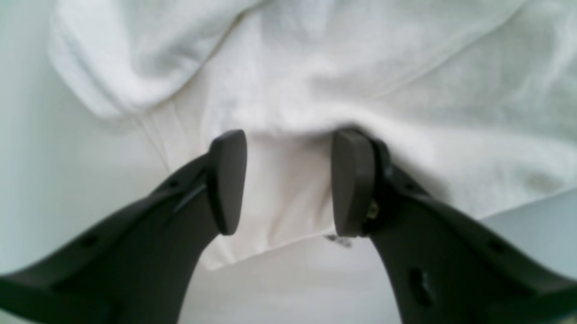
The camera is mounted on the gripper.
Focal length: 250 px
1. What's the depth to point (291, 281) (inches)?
6.3 in.
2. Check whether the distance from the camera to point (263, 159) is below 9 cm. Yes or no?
No.
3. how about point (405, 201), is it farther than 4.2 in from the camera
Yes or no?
No.
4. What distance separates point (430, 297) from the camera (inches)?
2.6 in.
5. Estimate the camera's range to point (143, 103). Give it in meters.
0.143 m.
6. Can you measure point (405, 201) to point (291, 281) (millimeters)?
114 mm.
